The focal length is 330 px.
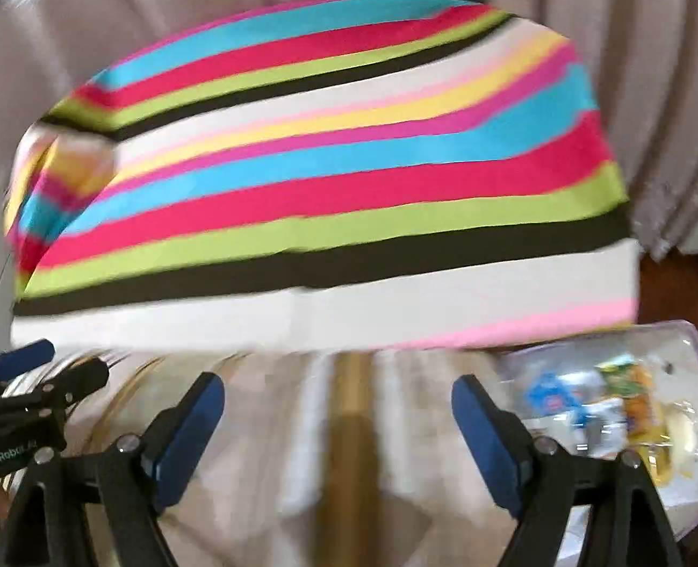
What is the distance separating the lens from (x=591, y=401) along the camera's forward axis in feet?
0.900

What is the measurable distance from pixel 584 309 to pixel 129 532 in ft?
1.097

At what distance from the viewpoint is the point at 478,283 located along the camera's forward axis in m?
0.277

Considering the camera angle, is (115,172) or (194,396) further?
(115,172)

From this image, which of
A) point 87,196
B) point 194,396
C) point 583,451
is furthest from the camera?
point 87,196

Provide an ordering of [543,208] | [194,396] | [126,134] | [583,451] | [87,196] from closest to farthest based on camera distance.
[194,396] < [583,451] < [543,208] < [87,196] < [126,134]

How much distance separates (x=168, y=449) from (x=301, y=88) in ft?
1.873

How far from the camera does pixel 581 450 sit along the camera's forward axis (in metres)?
0.251

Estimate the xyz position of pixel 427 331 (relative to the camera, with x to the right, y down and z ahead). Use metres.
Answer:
(0.063, 0.038, 0.258)

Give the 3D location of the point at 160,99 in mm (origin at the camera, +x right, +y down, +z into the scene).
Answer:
(-368, -367, 506)

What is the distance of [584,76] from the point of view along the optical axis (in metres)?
0.271

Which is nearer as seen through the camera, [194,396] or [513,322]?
[194,396]

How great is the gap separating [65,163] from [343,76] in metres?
0.499

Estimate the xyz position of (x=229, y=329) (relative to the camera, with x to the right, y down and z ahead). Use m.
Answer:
(-0.104, 0.040, 0.275)

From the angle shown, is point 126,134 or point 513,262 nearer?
point 513,262

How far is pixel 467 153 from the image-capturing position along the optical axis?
378mm

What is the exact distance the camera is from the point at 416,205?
33.7 cm

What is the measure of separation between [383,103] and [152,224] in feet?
1.225

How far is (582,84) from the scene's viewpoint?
0.900ft

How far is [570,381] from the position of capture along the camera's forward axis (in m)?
0.333

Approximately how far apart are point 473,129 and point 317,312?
327 millimetres

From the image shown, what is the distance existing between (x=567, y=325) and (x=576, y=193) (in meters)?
0.170

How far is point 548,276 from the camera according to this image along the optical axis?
272 millimetres
